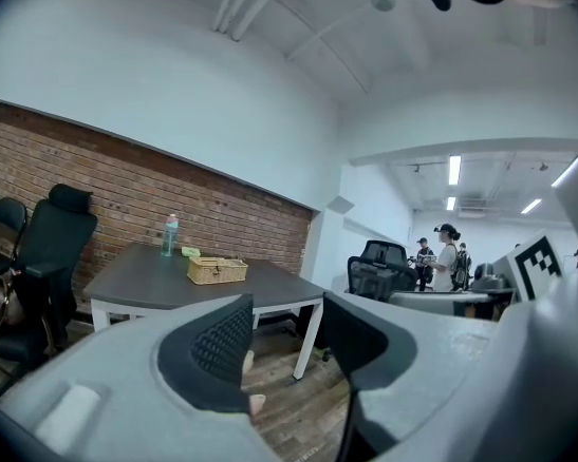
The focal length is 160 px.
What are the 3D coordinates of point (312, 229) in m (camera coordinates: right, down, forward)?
(0.286, -0.018, 1.948)

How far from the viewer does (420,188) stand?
378.4 centimetres

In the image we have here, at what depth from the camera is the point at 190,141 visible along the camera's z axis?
3.104 feet

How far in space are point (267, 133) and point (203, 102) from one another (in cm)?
61.7

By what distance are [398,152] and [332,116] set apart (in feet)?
3.526

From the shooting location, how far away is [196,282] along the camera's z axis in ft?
2.221

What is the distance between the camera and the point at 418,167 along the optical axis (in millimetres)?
2625

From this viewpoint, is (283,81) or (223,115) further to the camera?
(283,81)

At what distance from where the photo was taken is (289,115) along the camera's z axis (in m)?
1.429

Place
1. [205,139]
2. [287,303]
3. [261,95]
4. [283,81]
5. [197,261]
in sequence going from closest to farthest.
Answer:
[197,261] < [287,303] < [205,139] < [261,95] < [283,81]

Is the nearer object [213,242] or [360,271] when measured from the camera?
[360,271]

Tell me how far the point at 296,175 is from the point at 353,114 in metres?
1.370

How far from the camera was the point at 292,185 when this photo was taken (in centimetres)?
157.0

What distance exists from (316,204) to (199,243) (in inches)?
50.70

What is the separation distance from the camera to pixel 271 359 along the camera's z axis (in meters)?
1.191

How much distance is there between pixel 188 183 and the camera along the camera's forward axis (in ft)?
3.619

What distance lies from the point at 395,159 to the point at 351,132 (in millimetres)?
703

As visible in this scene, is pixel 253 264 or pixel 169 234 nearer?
pixel 169 234

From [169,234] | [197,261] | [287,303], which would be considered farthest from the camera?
[169,234]

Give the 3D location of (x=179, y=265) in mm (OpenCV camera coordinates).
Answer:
(-642, 211, 832)

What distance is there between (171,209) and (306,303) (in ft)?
3.799

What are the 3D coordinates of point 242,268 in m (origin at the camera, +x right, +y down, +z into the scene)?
(-0.263, 0.215, 0.884)

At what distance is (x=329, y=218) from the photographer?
6.238 ft
